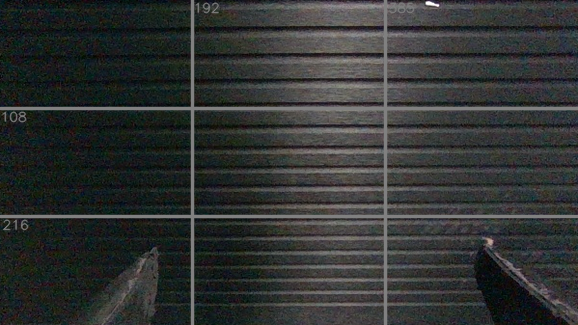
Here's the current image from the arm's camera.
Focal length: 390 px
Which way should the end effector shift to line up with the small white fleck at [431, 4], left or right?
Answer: right
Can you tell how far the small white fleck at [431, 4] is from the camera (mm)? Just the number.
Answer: 318
